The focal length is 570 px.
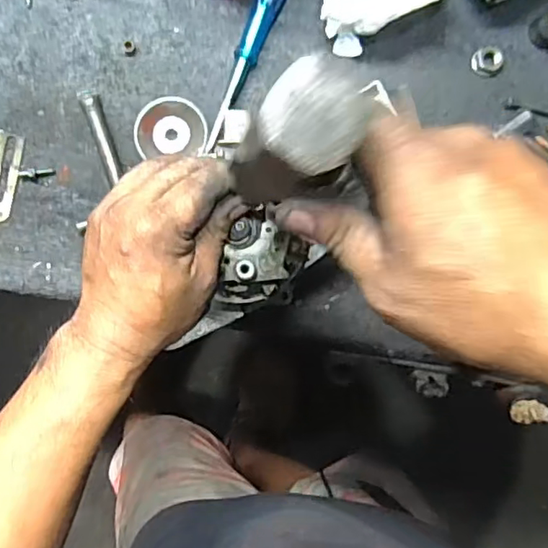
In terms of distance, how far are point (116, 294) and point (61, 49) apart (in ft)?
0.986

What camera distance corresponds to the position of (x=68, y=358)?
0.340 m

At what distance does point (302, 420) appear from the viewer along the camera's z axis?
119.0 cm

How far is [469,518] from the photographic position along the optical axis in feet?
4.417

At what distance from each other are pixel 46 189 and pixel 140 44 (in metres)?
0.164

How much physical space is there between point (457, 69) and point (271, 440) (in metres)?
0.885

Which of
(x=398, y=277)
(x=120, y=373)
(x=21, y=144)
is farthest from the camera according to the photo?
(x=21, y=144)

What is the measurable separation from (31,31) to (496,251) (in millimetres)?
465

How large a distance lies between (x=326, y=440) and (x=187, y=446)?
0.454m

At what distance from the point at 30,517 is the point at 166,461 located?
15.44 inches

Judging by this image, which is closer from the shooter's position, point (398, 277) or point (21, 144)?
point (398, 277)

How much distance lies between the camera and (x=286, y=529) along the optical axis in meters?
0.433

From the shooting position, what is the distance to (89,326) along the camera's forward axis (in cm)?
34.4

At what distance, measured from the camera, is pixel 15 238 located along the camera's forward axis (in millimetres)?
507

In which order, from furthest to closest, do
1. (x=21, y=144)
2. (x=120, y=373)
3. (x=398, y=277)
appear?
(x=21, y=144) > (x=120, y=373) > (x=398, y=277)

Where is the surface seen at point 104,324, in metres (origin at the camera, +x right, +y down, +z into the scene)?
(-0.107, 0.031, 0.341)

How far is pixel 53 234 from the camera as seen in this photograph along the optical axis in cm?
51.4

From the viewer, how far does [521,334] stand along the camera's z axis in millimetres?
233

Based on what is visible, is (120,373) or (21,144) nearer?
(120,373)

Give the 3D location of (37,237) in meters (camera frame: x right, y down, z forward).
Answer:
(-0.229, -0.036, 0.511)

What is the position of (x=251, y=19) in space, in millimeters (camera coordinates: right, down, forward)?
(-25, -232, 510)

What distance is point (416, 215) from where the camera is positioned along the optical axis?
234 mm
